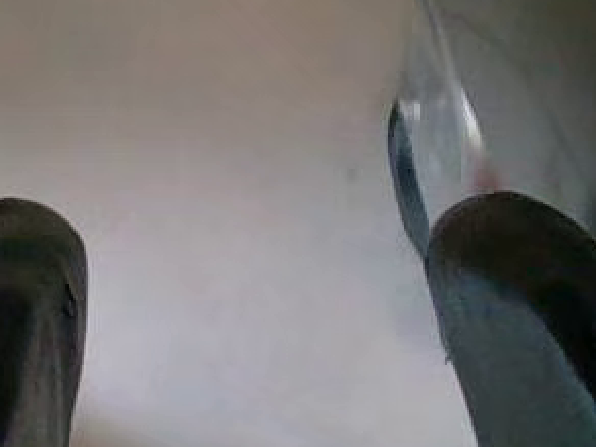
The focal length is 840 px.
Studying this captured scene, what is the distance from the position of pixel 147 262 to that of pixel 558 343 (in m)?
0.495

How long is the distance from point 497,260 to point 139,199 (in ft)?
1.546

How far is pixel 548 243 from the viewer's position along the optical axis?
0.084 meters

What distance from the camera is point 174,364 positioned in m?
0.570

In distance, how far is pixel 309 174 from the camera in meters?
0.525

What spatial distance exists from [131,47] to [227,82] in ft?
0.212

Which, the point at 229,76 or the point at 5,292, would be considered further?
the point at 229,76

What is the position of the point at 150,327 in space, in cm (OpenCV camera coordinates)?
(-10.2, 7.1, 56.4)

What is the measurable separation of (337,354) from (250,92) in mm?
181

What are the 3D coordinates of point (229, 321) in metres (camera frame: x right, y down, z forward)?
(-0.046, 0.065, 0.557)

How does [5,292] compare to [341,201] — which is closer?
[5,292]

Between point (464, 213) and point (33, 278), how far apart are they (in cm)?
4.9

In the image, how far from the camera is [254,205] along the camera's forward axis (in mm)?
534

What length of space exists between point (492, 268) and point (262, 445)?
0.519 meters

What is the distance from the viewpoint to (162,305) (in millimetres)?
559

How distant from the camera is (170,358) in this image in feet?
1.867

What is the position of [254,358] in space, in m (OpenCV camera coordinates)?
(-0.030, 0.090, 0.562)

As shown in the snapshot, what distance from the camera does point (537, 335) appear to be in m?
0.075

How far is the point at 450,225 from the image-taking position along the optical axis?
0.099m

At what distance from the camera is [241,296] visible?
1.809ft
